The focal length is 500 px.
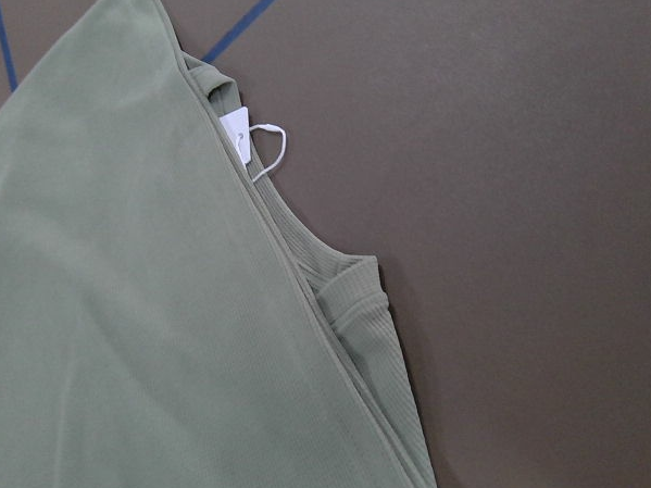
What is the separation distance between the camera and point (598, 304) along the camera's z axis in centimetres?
19.3

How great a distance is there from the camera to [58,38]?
1.486 feet

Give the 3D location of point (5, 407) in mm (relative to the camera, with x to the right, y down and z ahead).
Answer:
(-228, 117, 357)

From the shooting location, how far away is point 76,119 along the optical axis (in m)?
0.399

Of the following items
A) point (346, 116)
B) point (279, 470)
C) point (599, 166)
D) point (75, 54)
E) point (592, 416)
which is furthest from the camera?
point (75, 54)

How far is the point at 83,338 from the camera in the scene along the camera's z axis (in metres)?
0.333

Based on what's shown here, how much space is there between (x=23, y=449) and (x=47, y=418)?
30 millimetres

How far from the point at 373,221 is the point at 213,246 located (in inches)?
4.01

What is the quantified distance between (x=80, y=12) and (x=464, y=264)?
0.416 meters

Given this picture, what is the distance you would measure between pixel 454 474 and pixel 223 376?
128mm

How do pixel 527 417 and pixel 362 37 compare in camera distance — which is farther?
pixel 362 37

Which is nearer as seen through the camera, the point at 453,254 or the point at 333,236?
the point at 453,254

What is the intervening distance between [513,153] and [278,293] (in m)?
0.134

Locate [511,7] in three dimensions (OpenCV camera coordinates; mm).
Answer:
(91, -116, 245)

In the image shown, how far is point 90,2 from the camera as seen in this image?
1.441 feet

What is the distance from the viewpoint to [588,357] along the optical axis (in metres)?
0.190

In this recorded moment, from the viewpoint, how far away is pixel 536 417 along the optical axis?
0.641 ft

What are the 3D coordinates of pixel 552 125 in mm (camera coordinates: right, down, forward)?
(100, -52, 221)

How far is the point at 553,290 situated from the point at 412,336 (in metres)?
0.062

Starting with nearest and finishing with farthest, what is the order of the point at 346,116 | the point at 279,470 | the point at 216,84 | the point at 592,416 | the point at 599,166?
the point at 592,416 → the point at 599,166 → the point at 279,470 → the point at 346,116 → the point at 216,84

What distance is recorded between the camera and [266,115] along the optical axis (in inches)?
11.88

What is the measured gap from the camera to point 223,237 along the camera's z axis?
0.969ft

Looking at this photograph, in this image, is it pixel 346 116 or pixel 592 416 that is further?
pixel 346 116
